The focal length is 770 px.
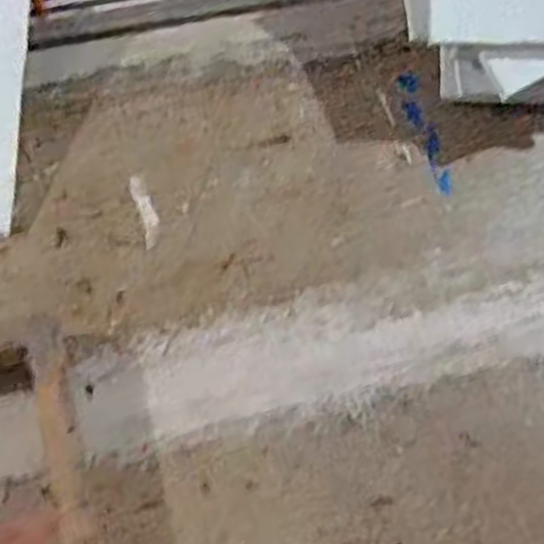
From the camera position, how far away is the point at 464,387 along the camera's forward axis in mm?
709

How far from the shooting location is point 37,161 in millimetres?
777

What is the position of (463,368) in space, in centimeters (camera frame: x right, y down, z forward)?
(17.7, 9.0, 72.0)

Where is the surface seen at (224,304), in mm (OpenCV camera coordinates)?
(-46, 31, 734)

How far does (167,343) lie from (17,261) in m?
0.166

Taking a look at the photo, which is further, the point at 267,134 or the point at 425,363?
the point at 267,134

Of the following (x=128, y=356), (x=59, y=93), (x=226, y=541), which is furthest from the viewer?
(x=59, y=93)

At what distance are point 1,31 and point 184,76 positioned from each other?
7.59 inches

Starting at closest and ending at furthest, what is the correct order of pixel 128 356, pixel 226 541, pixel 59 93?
pixel 226 541, pixel 128 356, pixel 59 93

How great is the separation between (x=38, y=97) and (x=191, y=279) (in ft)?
0.854

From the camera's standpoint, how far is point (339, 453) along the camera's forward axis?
0.674m

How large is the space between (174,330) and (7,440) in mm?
177

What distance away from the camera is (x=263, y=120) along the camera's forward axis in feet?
2.716

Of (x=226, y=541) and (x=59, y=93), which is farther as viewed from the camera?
(x=59, y=93)

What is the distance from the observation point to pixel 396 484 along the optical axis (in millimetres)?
662

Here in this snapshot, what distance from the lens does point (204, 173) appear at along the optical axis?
2.615 feet

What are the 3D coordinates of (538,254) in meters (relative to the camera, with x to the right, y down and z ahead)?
(0.265, -0.017, 0.780)

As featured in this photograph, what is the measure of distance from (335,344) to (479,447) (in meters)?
0.155

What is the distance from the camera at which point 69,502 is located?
23.17 inches

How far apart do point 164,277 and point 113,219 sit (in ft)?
0.271

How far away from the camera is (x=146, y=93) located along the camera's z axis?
2.727 ft

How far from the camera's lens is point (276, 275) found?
74.8 cm

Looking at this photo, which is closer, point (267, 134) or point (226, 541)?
point (226, 541)
